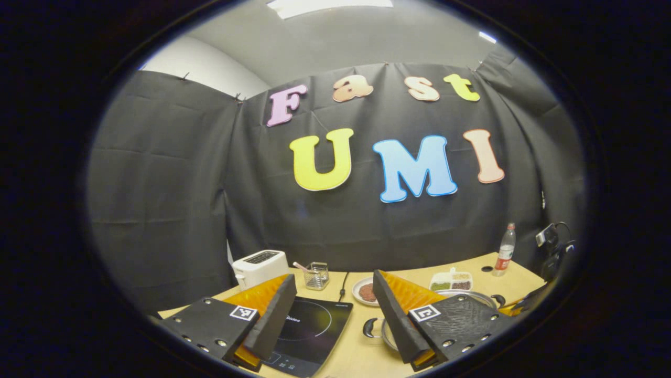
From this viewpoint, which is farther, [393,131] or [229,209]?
[229,209]

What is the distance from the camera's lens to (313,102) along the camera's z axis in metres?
0.891

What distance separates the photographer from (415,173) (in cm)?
70.6

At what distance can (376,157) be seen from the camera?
756 millimetres

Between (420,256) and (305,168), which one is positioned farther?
(305,168)

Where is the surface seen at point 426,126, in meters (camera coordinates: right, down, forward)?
(0.464, -0.381, 0.703)

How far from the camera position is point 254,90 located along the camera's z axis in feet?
5.619

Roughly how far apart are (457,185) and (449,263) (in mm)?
432

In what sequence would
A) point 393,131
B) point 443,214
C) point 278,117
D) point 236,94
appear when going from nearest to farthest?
point 443,214
point 393,131
point 278,117
point 236,94

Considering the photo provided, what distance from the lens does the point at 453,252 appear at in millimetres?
612

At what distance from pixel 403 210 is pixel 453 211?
250 mm

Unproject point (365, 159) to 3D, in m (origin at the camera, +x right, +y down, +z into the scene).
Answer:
(0.138, -0.179, 0.769)

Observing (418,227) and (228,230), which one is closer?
(418,227)

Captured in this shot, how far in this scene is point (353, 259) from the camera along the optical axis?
2.471 feet

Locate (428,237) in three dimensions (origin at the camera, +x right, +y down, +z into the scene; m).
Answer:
(0.425, 0.230, 0.662)

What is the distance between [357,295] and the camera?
488mm

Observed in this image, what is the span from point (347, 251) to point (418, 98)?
1.010 meters

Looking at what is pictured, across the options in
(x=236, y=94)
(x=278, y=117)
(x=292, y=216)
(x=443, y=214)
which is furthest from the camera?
(x=236, y=94)

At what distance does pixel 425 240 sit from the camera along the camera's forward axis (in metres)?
0.664

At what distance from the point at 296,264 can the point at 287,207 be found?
14.64 inches

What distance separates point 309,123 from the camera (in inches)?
34.40

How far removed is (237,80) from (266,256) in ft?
7.584

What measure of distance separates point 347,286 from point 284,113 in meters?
1.138
